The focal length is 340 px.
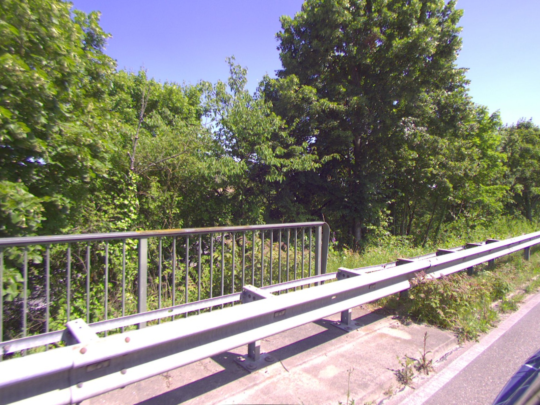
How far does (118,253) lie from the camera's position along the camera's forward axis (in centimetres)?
589

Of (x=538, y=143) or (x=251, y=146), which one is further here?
(x=538, y=143)

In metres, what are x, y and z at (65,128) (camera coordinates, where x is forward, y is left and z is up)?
(4.36, 2.70, 0.94)

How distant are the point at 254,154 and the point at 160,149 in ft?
8.03

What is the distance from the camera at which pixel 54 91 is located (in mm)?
3465

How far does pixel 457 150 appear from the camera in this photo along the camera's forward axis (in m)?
14.7

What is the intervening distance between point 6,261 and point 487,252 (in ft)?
22.9

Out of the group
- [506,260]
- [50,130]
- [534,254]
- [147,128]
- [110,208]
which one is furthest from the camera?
[147,128]

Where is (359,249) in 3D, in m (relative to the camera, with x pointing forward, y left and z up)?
(11.03, -2.93, -1.48)

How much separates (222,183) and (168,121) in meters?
3.20

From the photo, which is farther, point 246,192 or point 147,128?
point 147,128

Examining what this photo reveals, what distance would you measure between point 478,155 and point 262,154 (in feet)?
34.8

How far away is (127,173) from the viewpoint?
7.47 metres

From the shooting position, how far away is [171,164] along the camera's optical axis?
7.94 m

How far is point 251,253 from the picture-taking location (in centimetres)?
864

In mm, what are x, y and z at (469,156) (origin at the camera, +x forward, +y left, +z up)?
(13507, -7952, 1768)

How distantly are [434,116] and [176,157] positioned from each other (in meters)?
7.10

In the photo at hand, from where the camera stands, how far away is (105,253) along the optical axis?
224 inches

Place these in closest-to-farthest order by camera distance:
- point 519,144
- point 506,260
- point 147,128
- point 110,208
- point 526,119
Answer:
point 110,208 → point 506,260 → point 147,128 → point 519,144 → point 526,119

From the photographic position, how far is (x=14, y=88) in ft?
10.9

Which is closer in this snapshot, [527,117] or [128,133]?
[128,133]

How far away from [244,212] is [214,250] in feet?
4.86

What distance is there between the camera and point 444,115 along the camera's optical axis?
1023cm
